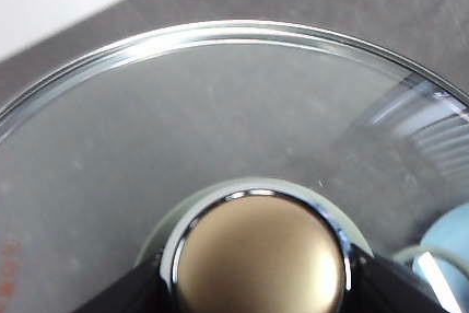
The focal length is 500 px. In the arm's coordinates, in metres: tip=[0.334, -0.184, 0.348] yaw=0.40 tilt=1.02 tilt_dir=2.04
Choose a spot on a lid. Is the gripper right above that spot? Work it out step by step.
Lid: pixel (230, 228)
Where the gripper would land: (258, 261)
Offset right in the picture ≈ -0.003 m
Offset up in the picture ≈ -0.005 m (as if seen from straight overhead; perspective puts the point's pixel above the landing spot)
Picture right, in the arm's axes = (cos(yaw), sin(yaw)) = (cos(0.40), sin(0.40)) = (0.921, 0.389)
Picture up, in the arm's axes = (-sin(yaw), cos(yaw)) = (-0.389, 0.921)
Move = offset right * picture right + offset up * picture up = -0.003 * (0.921, 0.389) + (-0.005) * (-0.389, 0.921) = (-0.001, -0.006) m
New position = tip + move = (0.334, -0.184) + (-0.001, -0.006) = (0.333, -0.190) m
Length of the move = sqrt((-0.001)^2 + (-0.006)^2) = 0.006 m
Lined up (within 0.02 m)? 0.006 < 0.02, so yes
